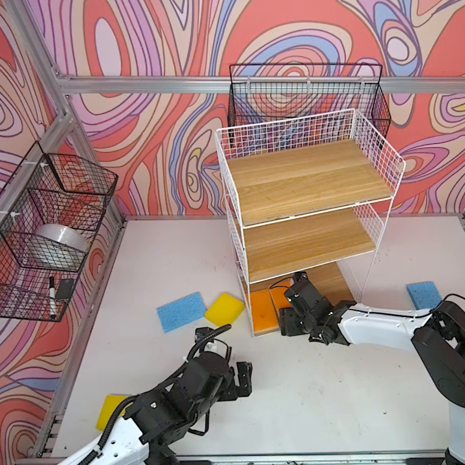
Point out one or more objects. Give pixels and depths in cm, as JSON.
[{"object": "blue sponge", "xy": [187, 309], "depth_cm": 99.1}]
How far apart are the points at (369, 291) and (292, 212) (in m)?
0.477
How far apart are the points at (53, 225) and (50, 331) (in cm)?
30.0
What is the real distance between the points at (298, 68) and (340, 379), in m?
0.775
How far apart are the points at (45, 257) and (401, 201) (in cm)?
104.6
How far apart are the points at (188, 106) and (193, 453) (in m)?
0.857
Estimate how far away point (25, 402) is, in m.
0.801
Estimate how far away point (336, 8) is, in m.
0.832
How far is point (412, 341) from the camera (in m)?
0.527
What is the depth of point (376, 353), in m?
0.926
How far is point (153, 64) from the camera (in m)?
0.907
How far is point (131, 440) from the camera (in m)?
0.524
